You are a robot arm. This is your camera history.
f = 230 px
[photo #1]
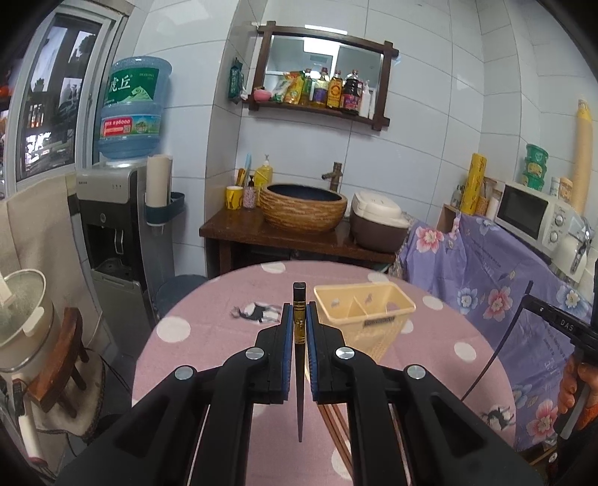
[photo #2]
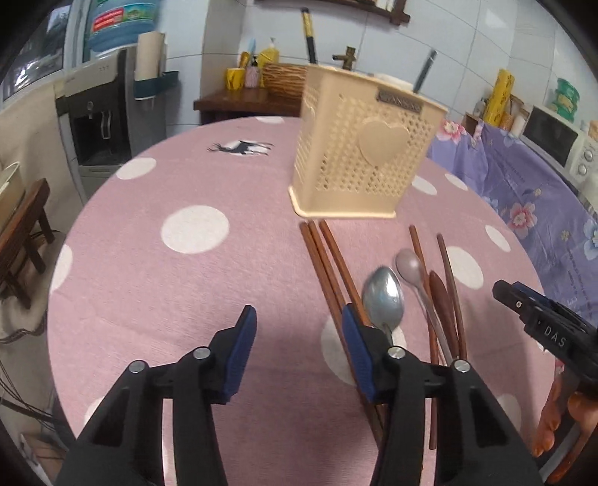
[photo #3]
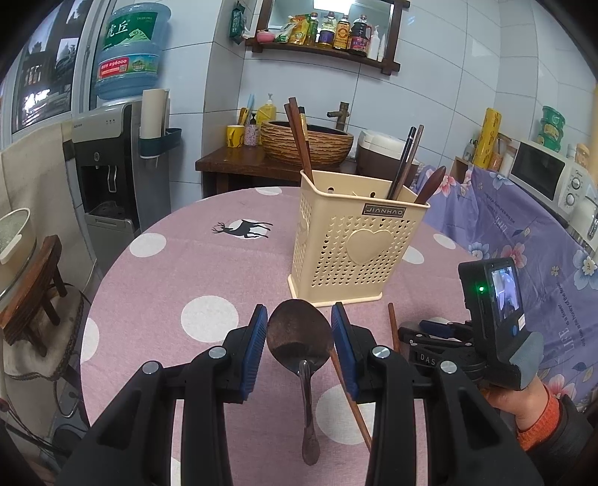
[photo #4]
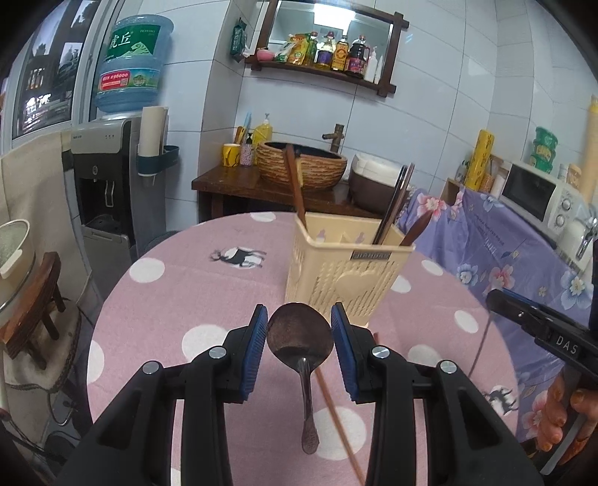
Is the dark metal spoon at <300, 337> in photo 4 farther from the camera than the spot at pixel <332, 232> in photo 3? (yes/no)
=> No
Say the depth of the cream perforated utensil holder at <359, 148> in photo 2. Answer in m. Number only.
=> 0.191
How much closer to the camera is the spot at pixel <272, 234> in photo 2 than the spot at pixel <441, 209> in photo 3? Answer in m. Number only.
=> 0.516
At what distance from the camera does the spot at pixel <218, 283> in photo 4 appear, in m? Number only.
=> 0.360
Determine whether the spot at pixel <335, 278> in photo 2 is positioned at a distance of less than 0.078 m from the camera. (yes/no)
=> No
